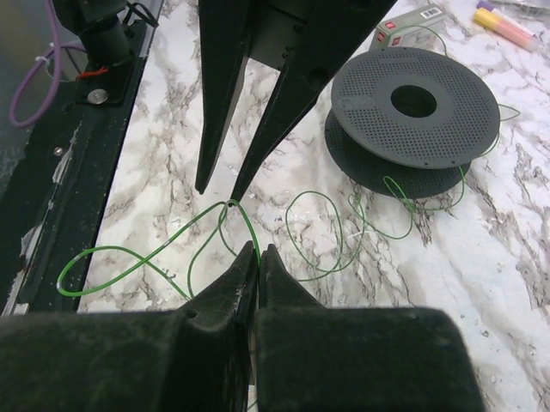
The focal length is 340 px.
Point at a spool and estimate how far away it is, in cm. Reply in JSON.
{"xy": [413, 116], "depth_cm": 42.6}
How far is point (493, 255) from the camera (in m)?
0.38
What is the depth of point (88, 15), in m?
0.42
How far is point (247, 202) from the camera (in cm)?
40.9
